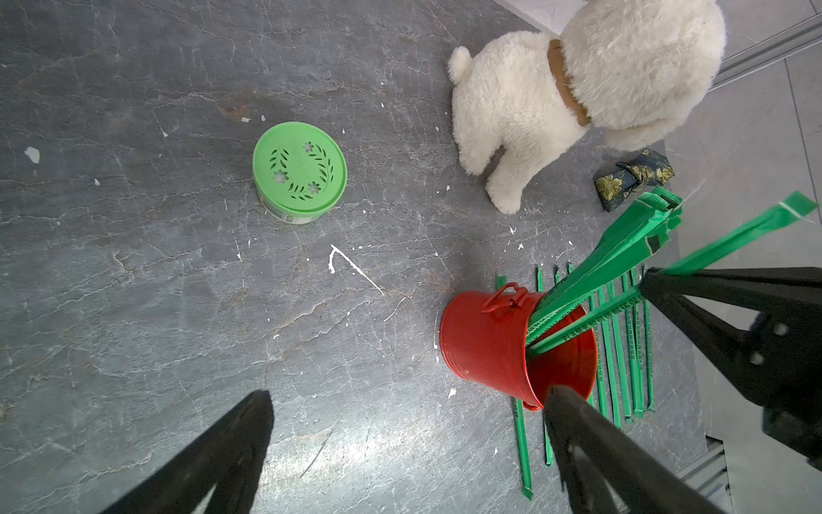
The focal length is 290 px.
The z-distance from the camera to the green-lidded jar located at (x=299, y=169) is 21.6 cm.
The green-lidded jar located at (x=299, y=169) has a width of 7.1 cm.
